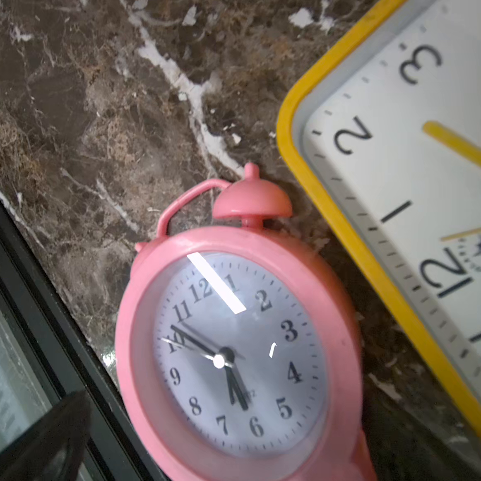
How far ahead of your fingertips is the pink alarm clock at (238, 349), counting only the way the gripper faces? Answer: 2.1 cm
